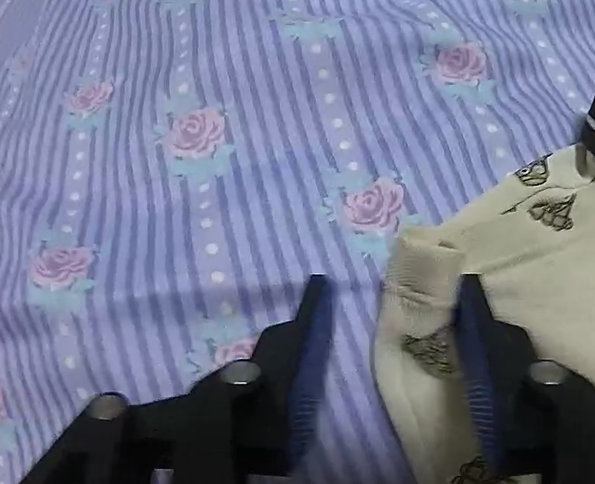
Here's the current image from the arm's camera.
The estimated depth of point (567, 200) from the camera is 0.119 metres.
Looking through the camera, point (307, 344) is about 0.098 metres away.
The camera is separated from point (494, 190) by 0.130 metres.
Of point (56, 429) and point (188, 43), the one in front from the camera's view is point (56, 429).
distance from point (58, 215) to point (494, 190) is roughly 0.149 metres
